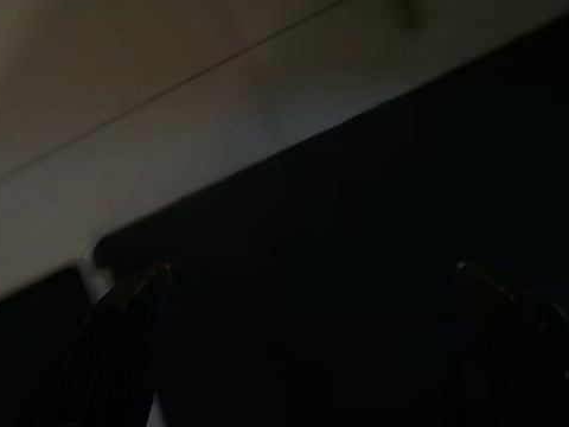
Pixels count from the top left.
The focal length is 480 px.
Estimate depth: point (474,297). [cm] Roughly is fine.
about 10 centimetres

Please tell me the depth of point (134,301) as seen from the camera. [cm] Roughly is fine.
about 8 centimetres

Estimate the camera's range to point (478,297). [cm] Roughly is fine.
about 10 centimetres

Give me the direct distance from point (474,297) to point (152,320). [cm] Roughly is fine.
about 7 centimetres

Give me the depth of point (152,320). [cm] Roughly is fine.
about 8 centimetres

